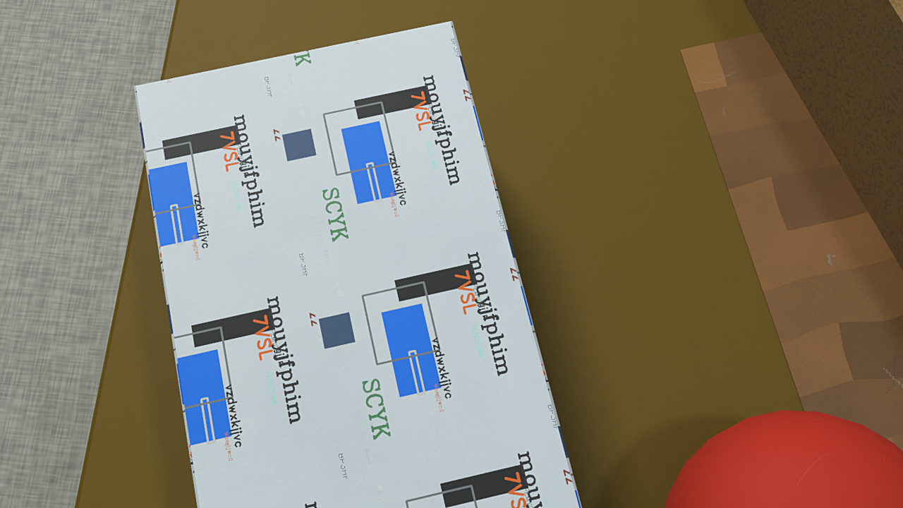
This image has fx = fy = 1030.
the surface at x=118, y=219 depth from viewpoint (meters) = 1.38
the surface at x=341, y=465 or the surface at x=49, y=195 in front = surface at x=341, y=465
deeper object, the surface at x=58, y=252 vs the surface at x=291, y=271 = surface at x=58, y=252
sensor-to-surface at x=413, y=77 distance (meters) = 0.32
the surface at x=271, y=262 camera distance (meters) = 0.30
real distance the surface at x=291, y=271 to the surface at x=58, y=252 (meters) = 1.17
est. distance the surface at x=271, y=262 to the surface at x=49, y=195 (meters) = 1.21
